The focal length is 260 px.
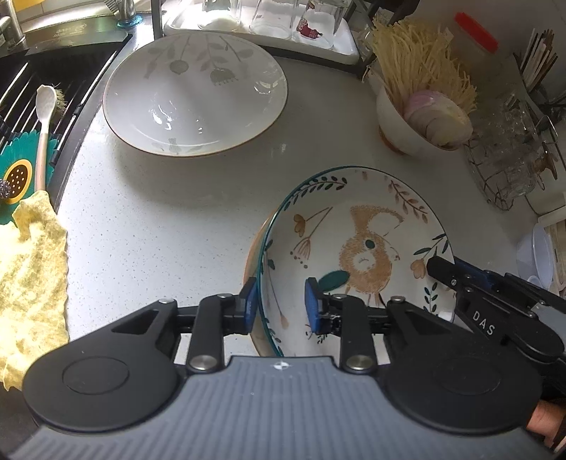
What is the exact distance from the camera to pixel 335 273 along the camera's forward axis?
0.205 meters

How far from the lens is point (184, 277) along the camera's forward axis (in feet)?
0.647

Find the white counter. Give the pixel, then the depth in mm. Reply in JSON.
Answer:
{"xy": [159, 219], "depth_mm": 206}

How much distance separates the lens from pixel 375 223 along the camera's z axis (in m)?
0.223

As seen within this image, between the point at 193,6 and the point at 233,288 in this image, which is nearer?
the point at 233,288

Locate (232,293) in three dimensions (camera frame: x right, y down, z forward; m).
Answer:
(-0.040, 0.056, 0.203)

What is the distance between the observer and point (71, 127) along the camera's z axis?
0.219 metres

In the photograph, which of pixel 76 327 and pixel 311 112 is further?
pixel 311 112

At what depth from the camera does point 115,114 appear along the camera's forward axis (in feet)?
0.638

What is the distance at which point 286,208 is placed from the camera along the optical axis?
181 millimetres

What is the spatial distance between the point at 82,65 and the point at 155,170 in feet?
0.949

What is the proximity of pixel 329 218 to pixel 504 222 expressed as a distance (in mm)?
368

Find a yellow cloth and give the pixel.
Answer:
(32, 276)

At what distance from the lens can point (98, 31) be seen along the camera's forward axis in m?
0.256

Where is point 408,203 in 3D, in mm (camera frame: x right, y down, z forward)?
(112, -16, 219)

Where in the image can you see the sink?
(42, 71)

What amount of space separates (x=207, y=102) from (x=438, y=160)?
0.311 m

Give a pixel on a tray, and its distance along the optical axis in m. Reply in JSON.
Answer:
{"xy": [249, 33], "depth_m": 0.276}

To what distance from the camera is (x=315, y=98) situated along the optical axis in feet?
0.966

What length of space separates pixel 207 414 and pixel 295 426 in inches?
0.69

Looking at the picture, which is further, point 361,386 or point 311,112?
point 311,112
